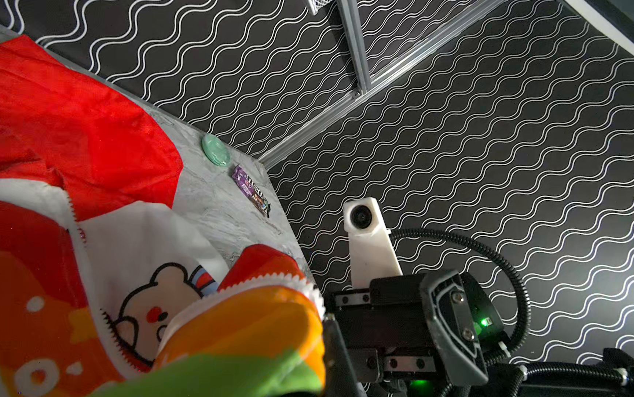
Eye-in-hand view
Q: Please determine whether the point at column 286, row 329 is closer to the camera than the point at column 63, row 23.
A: yes
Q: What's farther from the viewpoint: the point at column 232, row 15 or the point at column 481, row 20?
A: the point at column 481, row 20
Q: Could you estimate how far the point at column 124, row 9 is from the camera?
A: 33.3 centimetres
